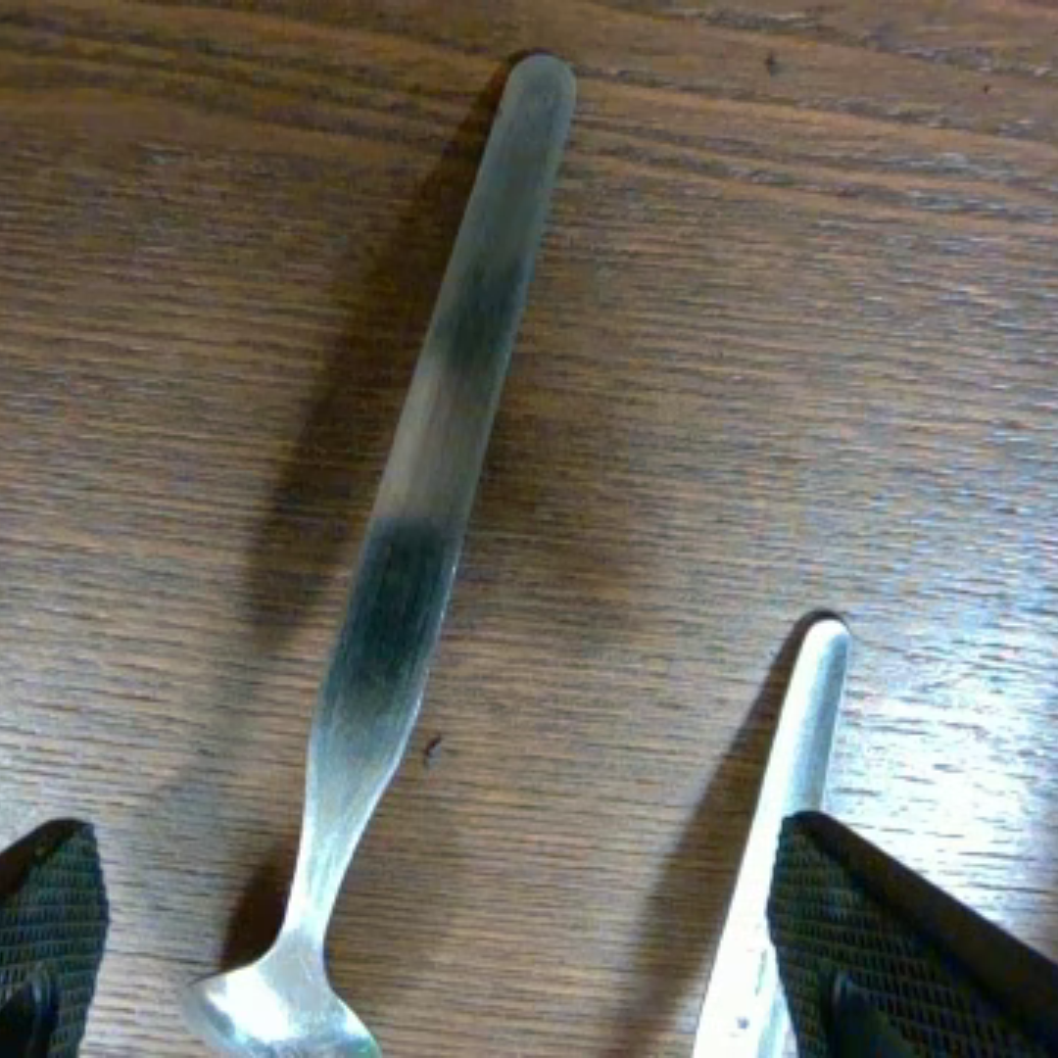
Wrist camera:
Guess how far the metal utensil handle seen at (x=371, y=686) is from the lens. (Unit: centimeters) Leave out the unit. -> 10.4
